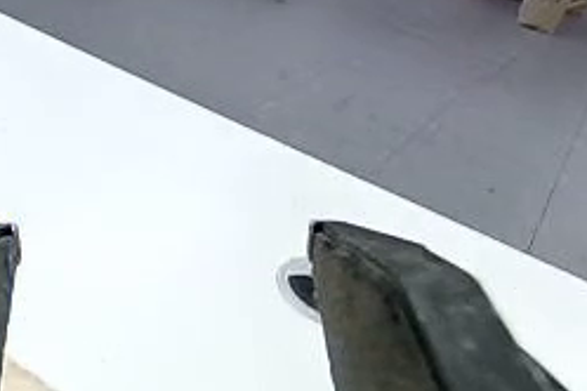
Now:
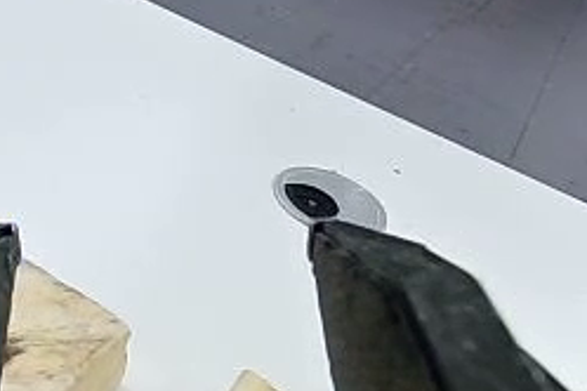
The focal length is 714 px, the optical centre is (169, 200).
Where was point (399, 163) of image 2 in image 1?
hidden
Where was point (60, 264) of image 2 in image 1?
[54, 374]
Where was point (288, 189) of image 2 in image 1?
[292, 281]
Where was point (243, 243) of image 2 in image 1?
[246, 339]
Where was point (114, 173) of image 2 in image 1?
[119, 267]
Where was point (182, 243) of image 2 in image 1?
[184, 341]
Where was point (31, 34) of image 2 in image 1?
[45, 126]
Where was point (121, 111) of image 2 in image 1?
[129, 203]
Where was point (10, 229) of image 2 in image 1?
on the gripper
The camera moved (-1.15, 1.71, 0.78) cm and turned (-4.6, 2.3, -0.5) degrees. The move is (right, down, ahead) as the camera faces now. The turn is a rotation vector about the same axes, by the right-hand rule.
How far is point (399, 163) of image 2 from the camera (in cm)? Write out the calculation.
In image 1: hidden, so can't triangulate
Depth by eye ≈ 40.0 cm
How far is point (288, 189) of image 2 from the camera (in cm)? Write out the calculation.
In image 1: (292, 281)
Lens distortion: small
Corrected for the turn = (292, 281) rotated by (4.6, -2.3, 0.5) degrees = (262, 224)
Shift in y = 224 - 189 = 35 px
Pixels from centre = 224 - 200 = 24 px
Depth = (focal length · move down - pixels from centre · move ahead) / shift = (714 · 1.71 - 24 · 0.78) / 35 = (1220.94 - 18.72) / 35 = 1202.22 / 35 = 34.3 cm
